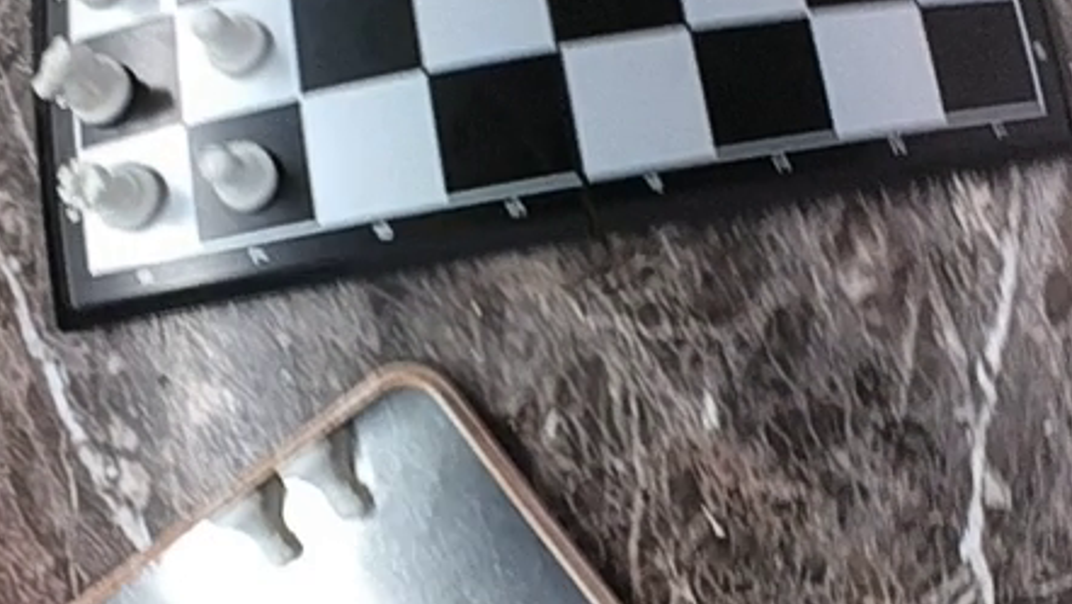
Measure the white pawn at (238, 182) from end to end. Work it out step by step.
Physical size ≈ 1.7 cm
Edge pixels: (238, 141), (238, 212)
Apparent size = 212 − 141 = 71 px
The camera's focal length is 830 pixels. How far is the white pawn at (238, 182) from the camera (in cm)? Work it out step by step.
Distance = focal length × physical size / apparent size = 830 × 1.7 / 71 = 19.9 cm
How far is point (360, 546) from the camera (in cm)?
20.8
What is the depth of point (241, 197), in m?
0.189
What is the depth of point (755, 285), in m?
0.209
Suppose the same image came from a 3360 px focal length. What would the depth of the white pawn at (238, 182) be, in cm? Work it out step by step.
Distance = focal length × physical size / apparent size = 3360 × 1.7 / 71 = 80.5 cm
